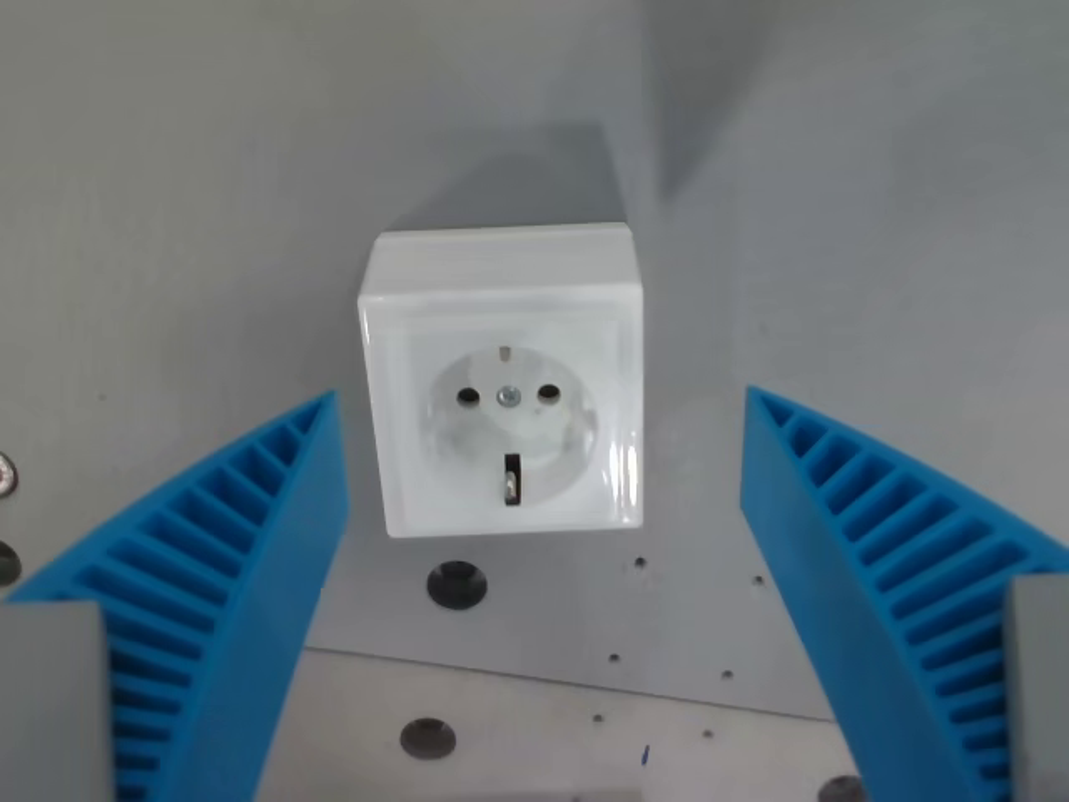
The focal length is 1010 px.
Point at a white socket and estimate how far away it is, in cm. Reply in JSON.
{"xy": [503, 333], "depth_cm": 21.5}
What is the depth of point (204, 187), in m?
0.248
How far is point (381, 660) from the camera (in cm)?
31.5
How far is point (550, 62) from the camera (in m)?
0.236
